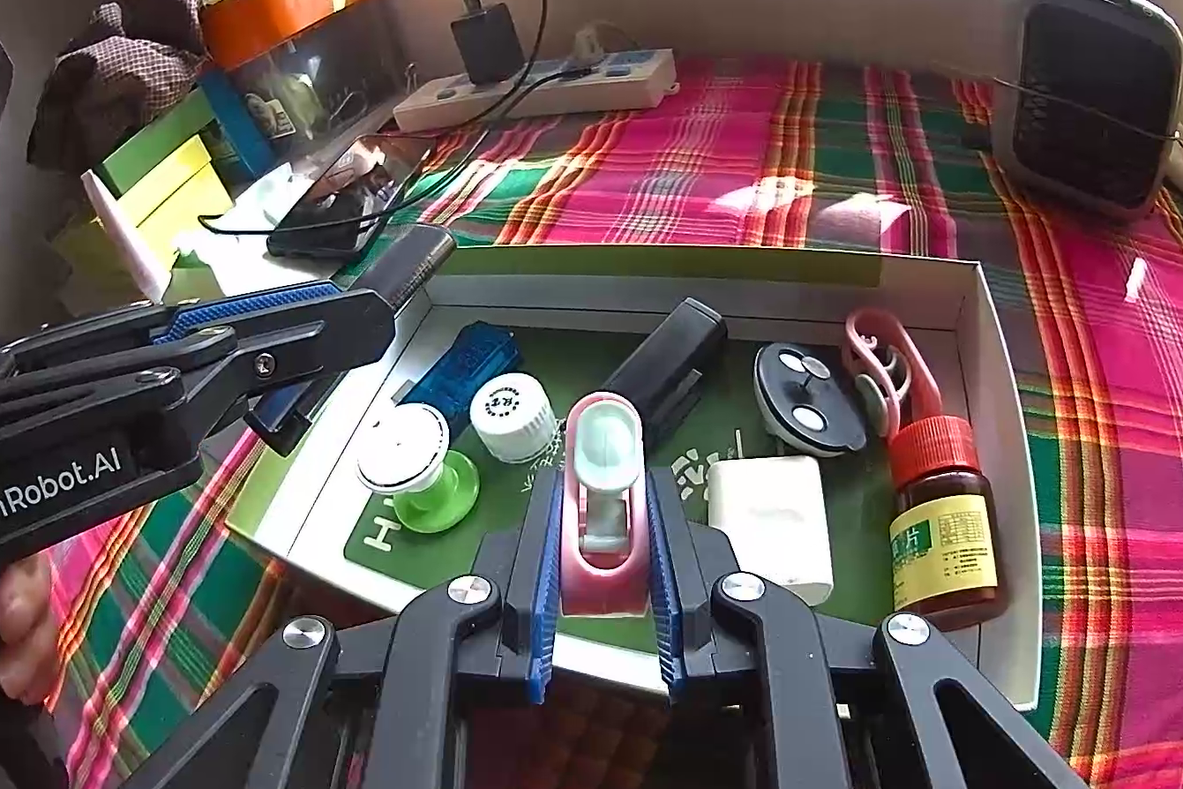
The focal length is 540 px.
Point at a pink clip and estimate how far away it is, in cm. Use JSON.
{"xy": [602, 582], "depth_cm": 10.0}
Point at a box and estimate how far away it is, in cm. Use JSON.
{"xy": [303, 506], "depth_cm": 18.5}
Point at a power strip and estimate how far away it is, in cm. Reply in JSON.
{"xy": [632, 79], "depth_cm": 36.5}
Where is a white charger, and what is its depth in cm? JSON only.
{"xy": [769, 506], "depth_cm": 13.6}
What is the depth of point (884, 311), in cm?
17.4
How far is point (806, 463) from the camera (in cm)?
14.2
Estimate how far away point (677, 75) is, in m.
0.42
